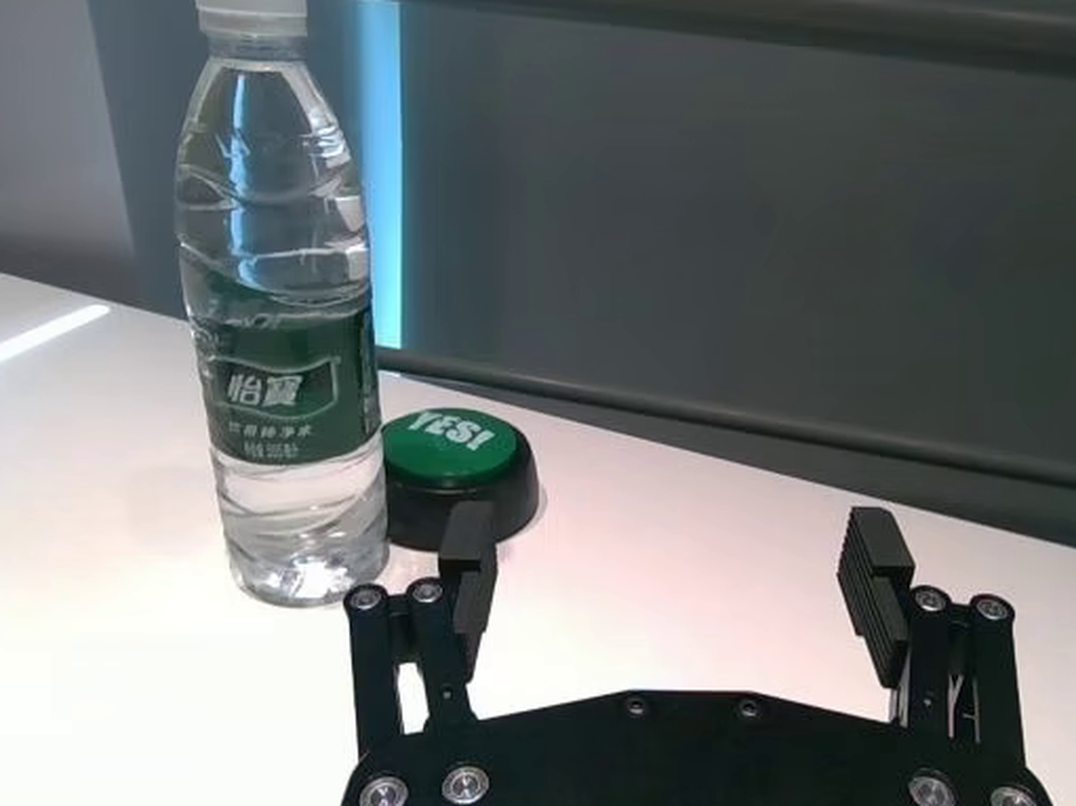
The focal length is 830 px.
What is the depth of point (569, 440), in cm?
47.1
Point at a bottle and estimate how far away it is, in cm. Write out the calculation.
Location: (270, 228)
Edges: (185, 291), (367, 272)
Size in the image = √((367 - 185)² + (291 - 272)²) = 183 px
True size ≈ 5.9 cm
Distance = focal length · true size / size in the image = 830 · 5.9 / 183 = 26.8 cm
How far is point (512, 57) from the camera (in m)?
0.880
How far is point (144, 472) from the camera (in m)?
0.404
